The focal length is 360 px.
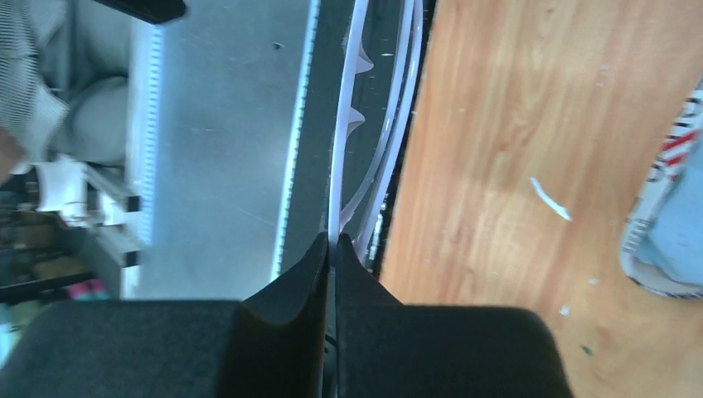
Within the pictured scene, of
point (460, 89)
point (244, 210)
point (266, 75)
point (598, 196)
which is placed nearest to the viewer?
point (598, 196)

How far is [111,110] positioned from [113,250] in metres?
0.29

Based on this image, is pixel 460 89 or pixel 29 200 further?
pixel 29 200

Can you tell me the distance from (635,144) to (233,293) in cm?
44.4

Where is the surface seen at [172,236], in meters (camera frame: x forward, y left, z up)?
(0.579, 0.287, -0.065)

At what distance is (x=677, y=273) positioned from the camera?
171 mm

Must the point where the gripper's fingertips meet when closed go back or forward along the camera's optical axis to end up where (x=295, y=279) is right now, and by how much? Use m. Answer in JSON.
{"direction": "back", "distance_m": 0.054}

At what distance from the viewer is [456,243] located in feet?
0.89

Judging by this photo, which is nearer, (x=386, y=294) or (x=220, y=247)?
(x=386, y=294)

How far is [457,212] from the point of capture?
268mm

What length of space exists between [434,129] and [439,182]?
41 millimetres

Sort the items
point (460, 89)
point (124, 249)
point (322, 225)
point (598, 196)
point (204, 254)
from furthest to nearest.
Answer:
point (124, 249)
point (204, 254)
point (322, 225)
point (460, 89)
point (598, 196)

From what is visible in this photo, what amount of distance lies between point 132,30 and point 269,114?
1.378 ft

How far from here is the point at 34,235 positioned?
2.74 m

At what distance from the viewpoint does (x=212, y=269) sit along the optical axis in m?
0.50

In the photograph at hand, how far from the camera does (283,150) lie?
0.39 meters

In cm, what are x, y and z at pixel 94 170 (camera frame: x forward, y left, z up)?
(75.9, 54.5, 5.7)

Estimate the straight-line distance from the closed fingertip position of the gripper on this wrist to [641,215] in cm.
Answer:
14.2

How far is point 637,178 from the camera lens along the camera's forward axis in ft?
0.65

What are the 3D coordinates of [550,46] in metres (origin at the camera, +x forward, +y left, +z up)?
(0.222, -0.127, 0.095)

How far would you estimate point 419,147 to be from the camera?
28.5 cm

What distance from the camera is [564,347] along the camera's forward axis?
227 millimetres

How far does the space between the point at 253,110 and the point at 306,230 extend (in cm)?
15.7

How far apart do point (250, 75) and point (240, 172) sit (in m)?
0.12

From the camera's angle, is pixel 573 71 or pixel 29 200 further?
pixel 29 200

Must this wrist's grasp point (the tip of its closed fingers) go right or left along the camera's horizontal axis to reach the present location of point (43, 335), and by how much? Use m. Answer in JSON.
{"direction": "left", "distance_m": 0.022}

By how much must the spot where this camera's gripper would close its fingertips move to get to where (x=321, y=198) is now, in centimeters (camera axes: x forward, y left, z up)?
(20.4, 2.1, 1.8)
